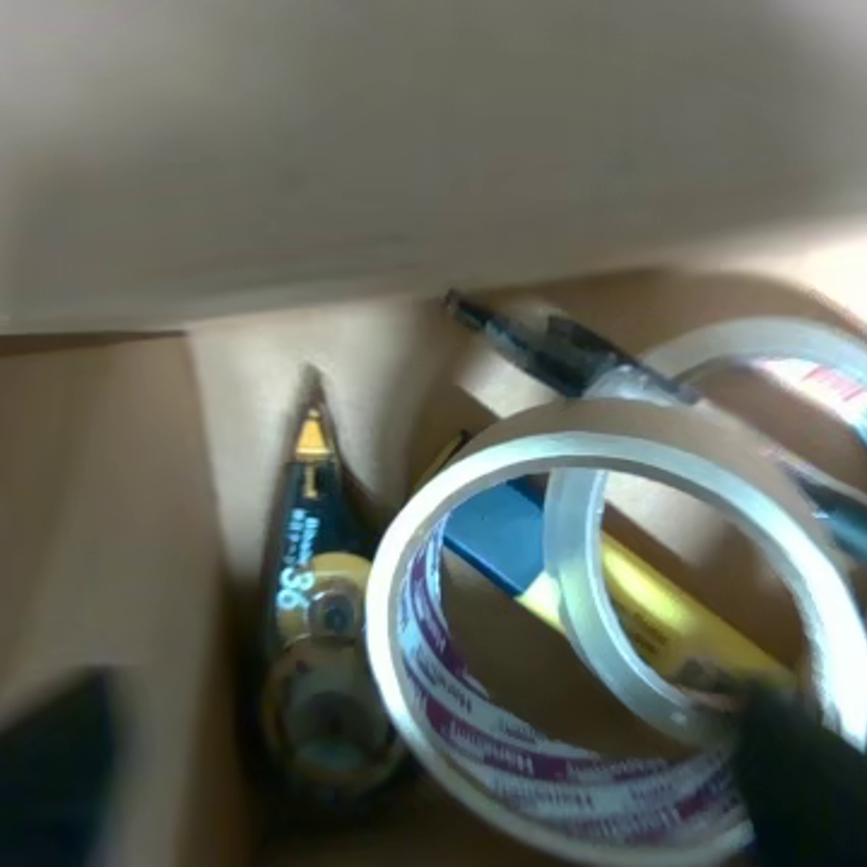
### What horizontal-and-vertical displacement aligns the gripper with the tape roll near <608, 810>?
Right 4 cm; down 7 cm.

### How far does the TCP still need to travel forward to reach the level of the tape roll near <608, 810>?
4 cm.

